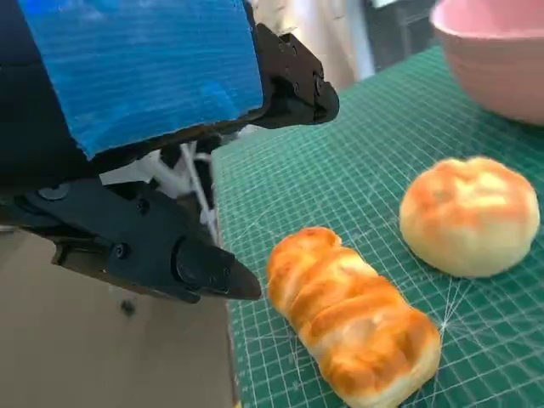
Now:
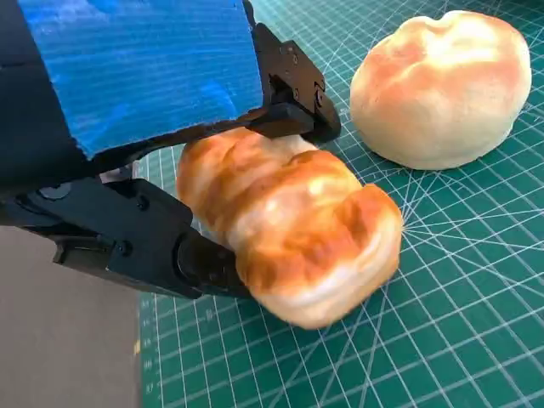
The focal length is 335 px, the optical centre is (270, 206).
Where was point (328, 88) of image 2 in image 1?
[379, 199]
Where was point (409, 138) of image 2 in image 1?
[448, 255]
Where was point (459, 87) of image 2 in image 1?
[484, 225]
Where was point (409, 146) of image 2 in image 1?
[448, 260]
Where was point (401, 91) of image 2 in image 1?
[440, 222]
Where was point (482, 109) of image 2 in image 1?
[503, 239]
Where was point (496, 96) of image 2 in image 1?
[513, 231]
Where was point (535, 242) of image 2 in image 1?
out of view
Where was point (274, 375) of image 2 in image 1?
out of view
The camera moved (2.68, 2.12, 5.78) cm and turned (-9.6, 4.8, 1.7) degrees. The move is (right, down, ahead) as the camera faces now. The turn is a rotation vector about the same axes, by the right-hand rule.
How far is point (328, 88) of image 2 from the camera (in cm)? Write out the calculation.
Same point in image 1: (379, 199)
Lens distortion: small
Corrected for the turn = (379, 199) rotated by (9.6, -4.8, -1.7) degrees = (349, 140)
Disparity in y = 140 - 88 = 52 px
Pixels from centre = 140 - 206 = -66 px
Depth = (focal length · move down - pixels from centre · move ahead) / disparity = (335 · 2.12 - (-66) · 5.78) / 52 = (710.2 - (-381.48)) / 52 = 1091.68 / 52 = 21.0 cm
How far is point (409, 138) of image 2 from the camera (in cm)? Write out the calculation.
Same point in image 1: (448, 255)
Lens distortion: small
Corrected for the turn = (448, 255) rotated by (9.6, -4.8, -1.7) degrees = (413, 193)
Disparity in y = 193 - 138 = 55 px
Pixels from centre = 193 - 206 = -13 px
Depth = (focal length · move down - pixels from centre · move ahead) / disparity = (335 · 2.12 - (-13) · 5.78) / 55 = (710.2 - (-75.14)) / 55 = 785.34 / 55 = 14.3 cm
